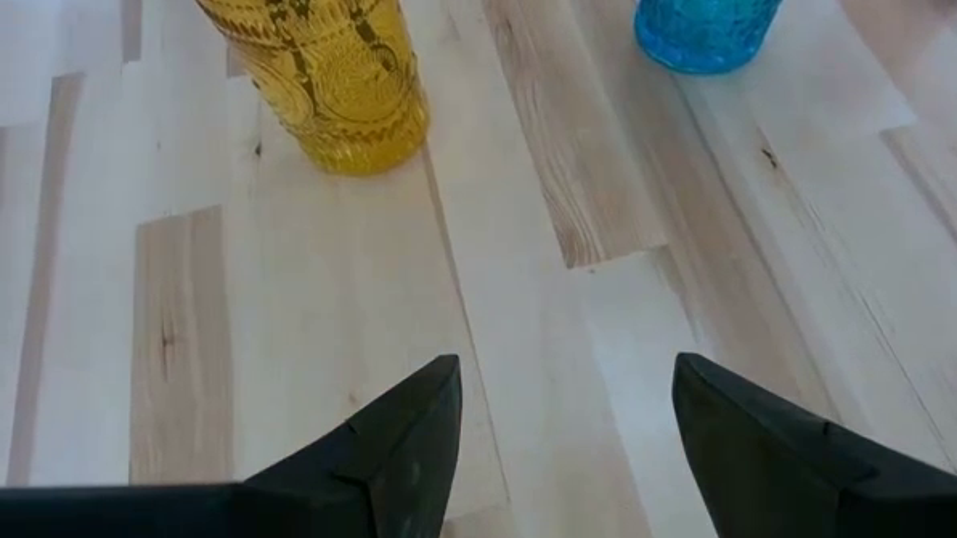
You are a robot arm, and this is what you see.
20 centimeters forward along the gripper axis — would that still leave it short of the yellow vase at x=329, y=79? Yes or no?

No.

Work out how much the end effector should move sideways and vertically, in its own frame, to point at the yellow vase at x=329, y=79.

Left by 3.2 inches, then up by 2.5 inches.

